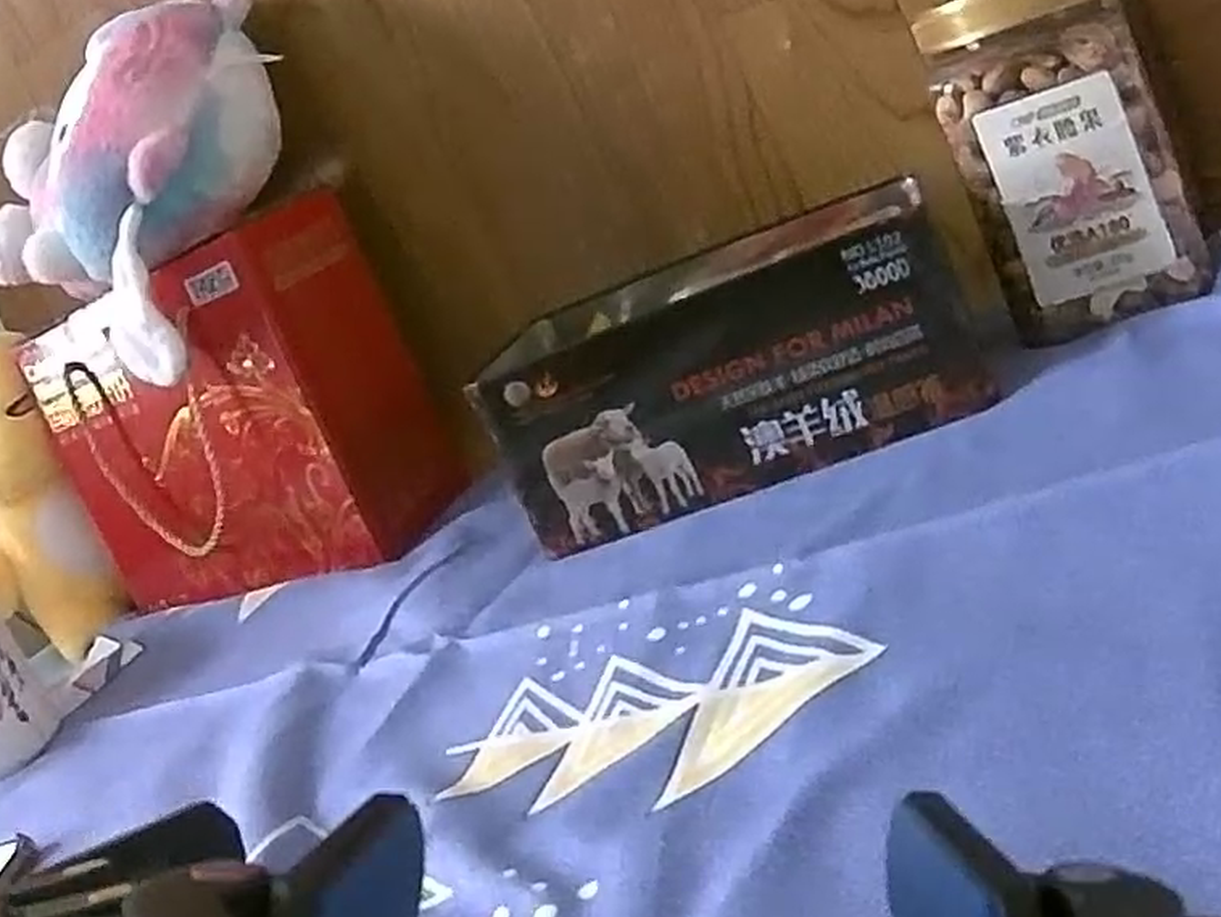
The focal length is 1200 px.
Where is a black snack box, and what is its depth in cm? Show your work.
Location: (820, 339)
Endpoints: (503, 459), (956, 286)
Apparent size = sqrt((956 - 503)**2 + (459 - 286)**2) = 485 px
Real size ~ 19.8 cm
Depth = focal length * real size / apparent size = 1200 * 19.8 / 485 = 49.0 cm
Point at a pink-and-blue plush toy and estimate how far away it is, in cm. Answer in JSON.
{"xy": [158, 149], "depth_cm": 54.2}
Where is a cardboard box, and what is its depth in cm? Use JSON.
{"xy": [300, 448], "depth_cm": 61.3}
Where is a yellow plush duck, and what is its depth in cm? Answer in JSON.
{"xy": [41, 564], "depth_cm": 70.5}
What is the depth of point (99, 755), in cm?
53.8
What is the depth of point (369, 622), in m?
0.525
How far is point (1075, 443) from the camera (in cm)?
38.9
